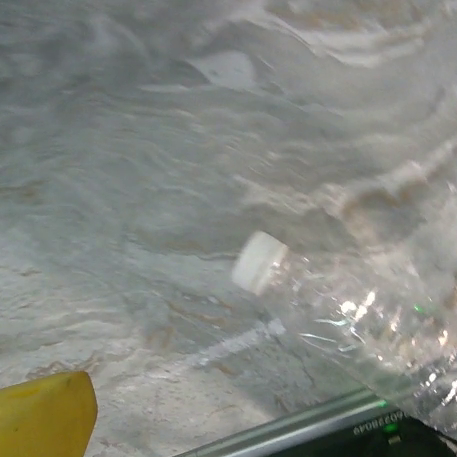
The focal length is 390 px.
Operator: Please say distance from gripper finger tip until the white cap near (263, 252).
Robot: about 13.6 centimeters
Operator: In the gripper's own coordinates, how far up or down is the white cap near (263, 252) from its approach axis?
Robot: 3.1 centimeters down
